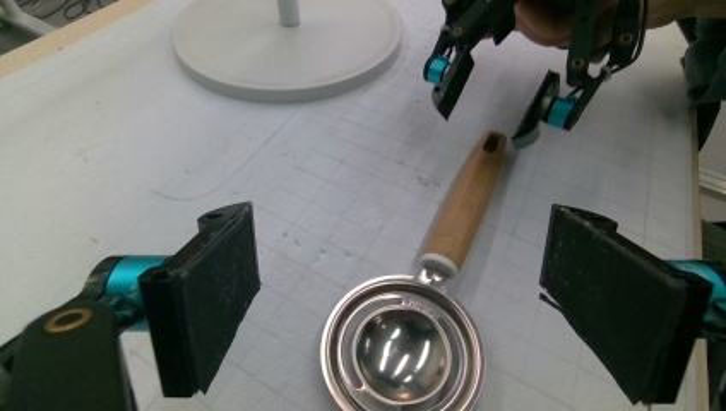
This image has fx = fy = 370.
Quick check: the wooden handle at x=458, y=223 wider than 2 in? no
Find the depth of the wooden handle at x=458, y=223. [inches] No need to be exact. roughly 8 in
